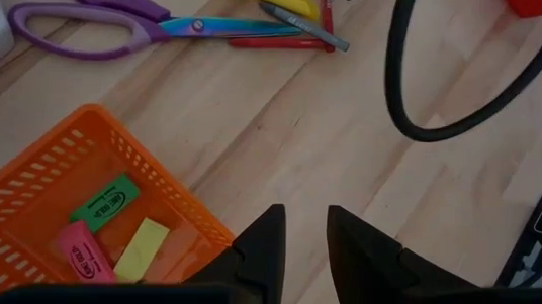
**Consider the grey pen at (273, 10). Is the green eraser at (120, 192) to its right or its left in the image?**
left

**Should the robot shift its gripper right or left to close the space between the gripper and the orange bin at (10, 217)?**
left

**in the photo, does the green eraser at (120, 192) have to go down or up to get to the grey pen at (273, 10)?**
up

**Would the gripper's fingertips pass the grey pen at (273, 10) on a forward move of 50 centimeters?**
yes

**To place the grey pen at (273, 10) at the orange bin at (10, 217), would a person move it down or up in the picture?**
down

